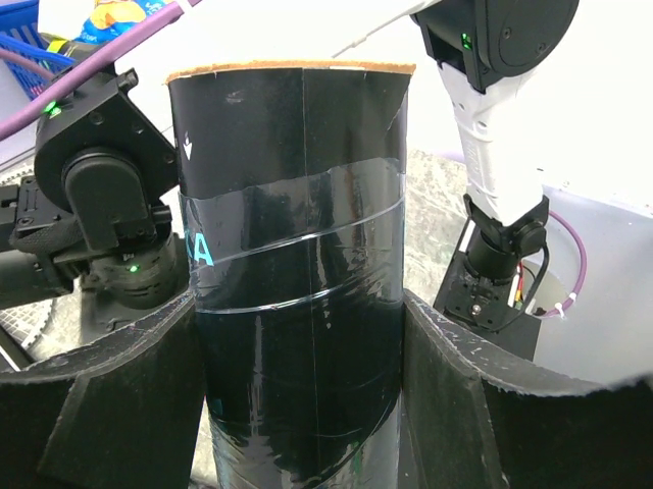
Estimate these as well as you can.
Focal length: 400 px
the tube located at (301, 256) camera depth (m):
0.094
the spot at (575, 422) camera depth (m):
0.046
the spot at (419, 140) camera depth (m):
0.779
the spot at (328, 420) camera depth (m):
0.108
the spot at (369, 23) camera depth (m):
0.217
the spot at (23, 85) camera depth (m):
0.617
